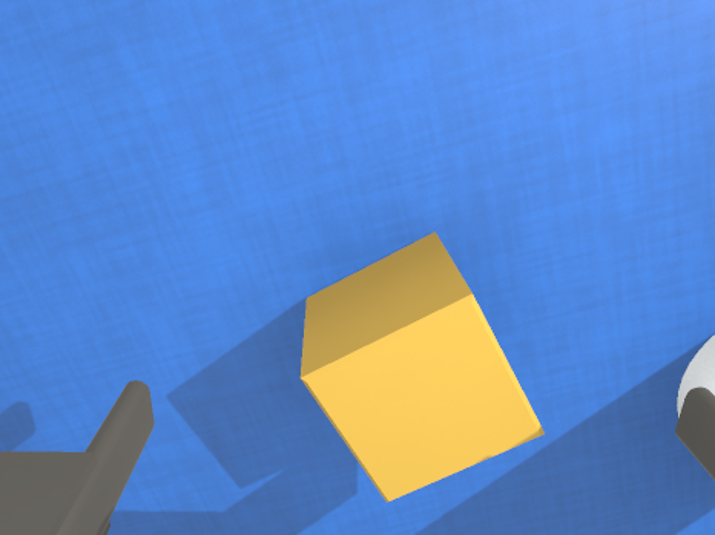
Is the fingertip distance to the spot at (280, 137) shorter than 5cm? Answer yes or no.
No
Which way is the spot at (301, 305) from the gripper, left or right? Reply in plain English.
Horizontally, the spot at (301, 305) is offset from the gripper to the left.
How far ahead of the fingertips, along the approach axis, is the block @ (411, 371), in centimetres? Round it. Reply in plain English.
Ignoring sideways offset, the block @ (411, 371) is ahead of the fingertips along the approach axis by 1cm.
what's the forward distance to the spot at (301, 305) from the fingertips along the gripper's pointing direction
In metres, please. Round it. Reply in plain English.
The remaining forward travel before the fingers are even with the spot at (301, 305) is 0.05m.
